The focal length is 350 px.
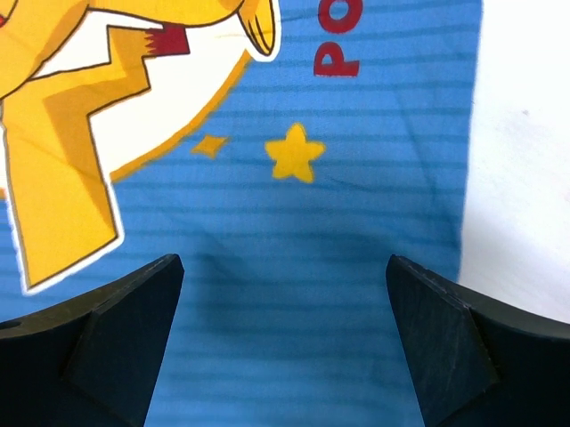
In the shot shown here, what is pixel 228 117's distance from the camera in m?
0.173

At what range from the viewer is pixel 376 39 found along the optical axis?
0.166 metres

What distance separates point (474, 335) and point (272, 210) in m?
0.110

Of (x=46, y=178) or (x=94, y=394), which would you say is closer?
(x=94, y=394)

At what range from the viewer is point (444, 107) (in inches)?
6.50

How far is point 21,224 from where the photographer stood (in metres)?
0.182

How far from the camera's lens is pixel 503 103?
0.540 ft

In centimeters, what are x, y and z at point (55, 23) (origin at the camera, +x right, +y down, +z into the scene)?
(-11.6, -9.7, 17.8)

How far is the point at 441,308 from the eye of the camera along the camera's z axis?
9.5 centimetres

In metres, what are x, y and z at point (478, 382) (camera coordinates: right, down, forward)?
(0.044, 0.038, 0.077)

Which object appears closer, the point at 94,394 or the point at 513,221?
the point at 94,394

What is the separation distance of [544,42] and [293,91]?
0.119 meters

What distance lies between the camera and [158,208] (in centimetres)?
17.7

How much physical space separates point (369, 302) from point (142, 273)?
0.107 m

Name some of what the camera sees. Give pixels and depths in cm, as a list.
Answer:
- blue placemat [303,267]: 17.3 cm

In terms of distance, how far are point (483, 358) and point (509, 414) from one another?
0.035 feet

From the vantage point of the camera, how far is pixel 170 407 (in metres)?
0.180

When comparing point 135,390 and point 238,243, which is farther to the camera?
point 238,243
